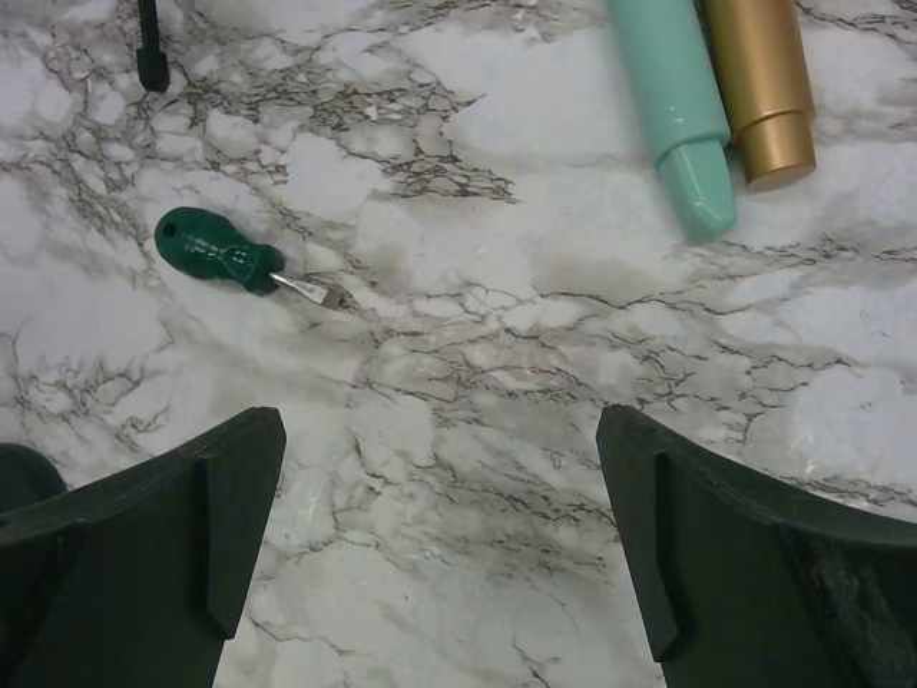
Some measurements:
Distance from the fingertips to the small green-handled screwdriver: 17.9 cm.
